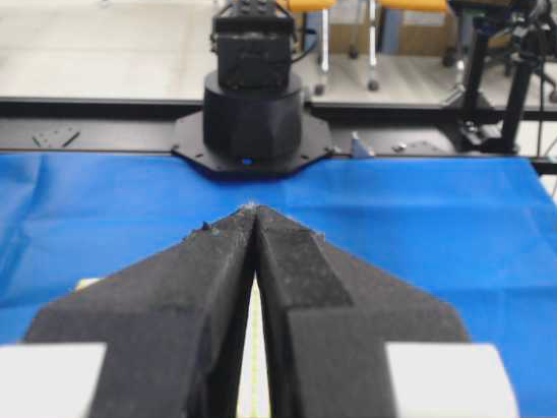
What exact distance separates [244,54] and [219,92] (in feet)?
0.18

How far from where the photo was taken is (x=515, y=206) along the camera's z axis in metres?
0.71

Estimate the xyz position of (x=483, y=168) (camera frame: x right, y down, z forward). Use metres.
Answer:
(0.243, -0.048, 0.778)

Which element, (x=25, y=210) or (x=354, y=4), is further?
(x=354, y=4)

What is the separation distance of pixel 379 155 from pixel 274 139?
14.3 cm

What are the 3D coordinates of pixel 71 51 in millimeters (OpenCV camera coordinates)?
(-1129, -861, 3474)

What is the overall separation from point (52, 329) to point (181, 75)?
328.3 cm

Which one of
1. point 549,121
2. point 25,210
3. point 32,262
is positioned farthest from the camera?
point 549,121

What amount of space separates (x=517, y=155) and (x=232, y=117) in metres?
0.36

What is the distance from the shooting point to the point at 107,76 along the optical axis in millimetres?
3177

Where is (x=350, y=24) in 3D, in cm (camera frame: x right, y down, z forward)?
(37.9, -97.3, 342.7)

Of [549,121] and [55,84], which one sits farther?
[55,84]

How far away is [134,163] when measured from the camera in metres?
0.76

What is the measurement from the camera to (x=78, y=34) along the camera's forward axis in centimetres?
373.0

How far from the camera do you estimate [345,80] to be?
3231 millimetres

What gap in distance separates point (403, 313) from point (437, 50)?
3.72 metres

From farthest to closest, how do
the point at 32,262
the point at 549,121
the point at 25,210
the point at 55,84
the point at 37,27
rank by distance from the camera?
the point at 37,27, the point at 55,84, the point at 549,121, the point at 25,210, the point at 32,262

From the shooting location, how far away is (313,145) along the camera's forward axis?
2.580 feet

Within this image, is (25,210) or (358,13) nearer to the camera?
(25,210)

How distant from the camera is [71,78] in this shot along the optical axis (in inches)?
123.14

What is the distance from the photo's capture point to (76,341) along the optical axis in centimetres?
6.3

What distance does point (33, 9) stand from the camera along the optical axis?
13.577 feet

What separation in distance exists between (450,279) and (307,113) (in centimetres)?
78.6
